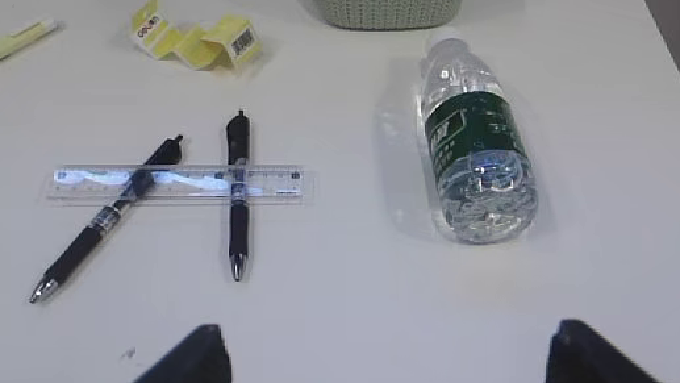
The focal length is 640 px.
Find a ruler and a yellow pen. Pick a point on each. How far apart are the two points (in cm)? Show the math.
Ruler: at (75, 183), depth ≈ 43.5 cm
Yellow pen: at (37, 29), depth ≈ 52.5 cm
Offset in the image plane ≈ 14.7 cm
Depth offset = 52.5 - 43.5 = 9.0 cm
Straight-line distance = sqrt(offset in the image plane^2 + depth offset^2) = sqrt(14.7^2 + 9.0^2) = 17.2 cm
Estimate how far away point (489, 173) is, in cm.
38.2
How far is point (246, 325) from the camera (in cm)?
37.3
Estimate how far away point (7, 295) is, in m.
0.380
